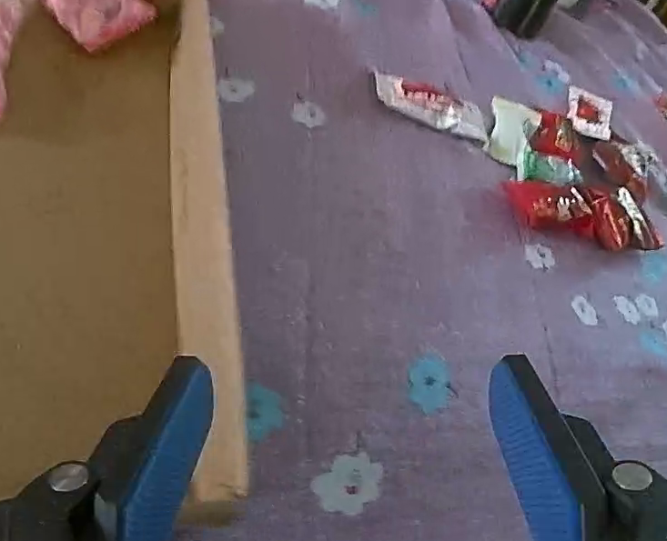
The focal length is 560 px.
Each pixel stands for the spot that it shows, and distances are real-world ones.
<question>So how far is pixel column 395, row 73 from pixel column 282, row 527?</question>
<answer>0.259 metres.</answer>
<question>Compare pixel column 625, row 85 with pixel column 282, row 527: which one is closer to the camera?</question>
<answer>Pixel column 282, row 527.</answer>
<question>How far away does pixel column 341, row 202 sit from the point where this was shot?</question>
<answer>0.245 metres.</answer>
